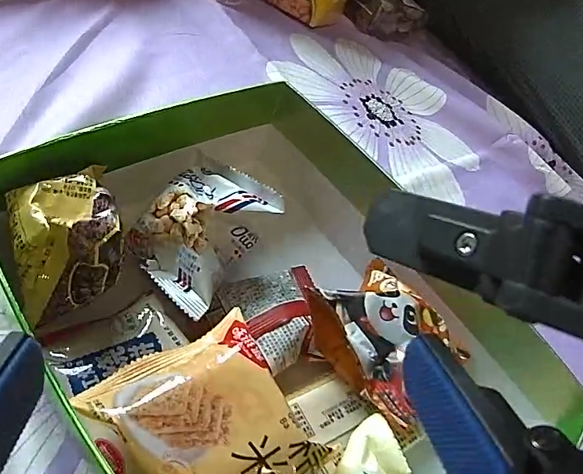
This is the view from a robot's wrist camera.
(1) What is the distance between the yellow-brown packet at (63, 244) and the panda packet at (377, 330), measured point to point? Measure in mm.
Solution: It comes to 147 millimetres.
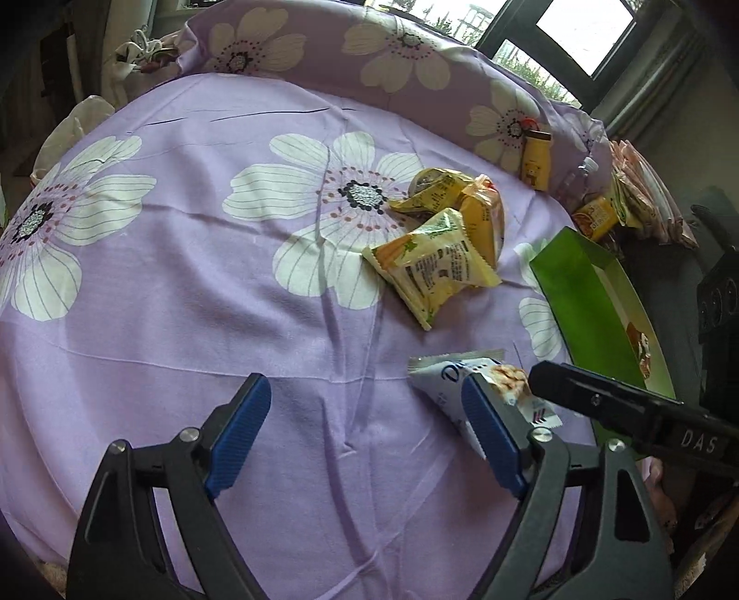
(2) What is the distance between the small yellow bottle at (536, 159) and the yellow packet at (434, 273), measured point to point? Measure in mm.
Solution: It comes to 537 millimetres.
